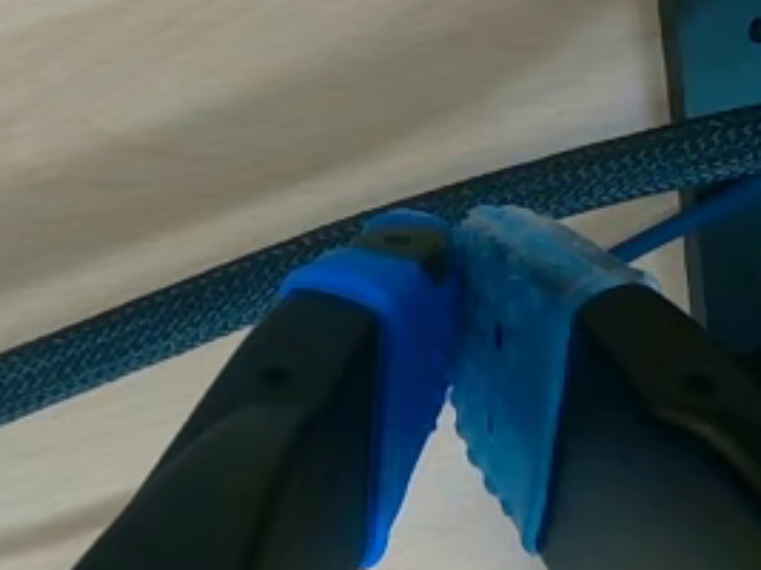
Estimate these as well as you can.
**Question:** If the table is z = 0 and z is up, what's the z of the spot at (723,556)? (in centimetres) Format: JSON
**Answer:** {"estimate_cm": 17.2}

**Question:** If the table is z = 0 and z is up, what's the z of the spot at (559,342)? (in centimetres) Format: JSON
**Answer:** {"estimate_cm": 14.5}

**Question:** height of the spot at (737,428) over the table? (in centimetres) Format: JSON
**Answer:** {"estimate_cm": 16.7}

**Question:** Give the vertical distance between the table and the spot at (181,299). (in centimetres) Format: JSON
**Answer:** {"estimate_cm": 2.5}

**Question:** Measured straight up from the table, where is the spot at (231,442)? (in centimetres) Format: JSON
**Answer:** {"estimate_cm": 15.9}

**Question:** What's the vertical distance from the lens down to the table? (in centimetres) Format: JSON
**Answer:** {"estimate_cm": 23.1}

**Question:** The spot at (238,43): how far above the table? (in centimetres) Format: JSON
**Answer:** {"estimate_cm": 0.0}

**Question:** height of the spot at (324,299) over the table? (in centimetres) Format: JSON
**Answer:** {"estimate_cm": 13.7}

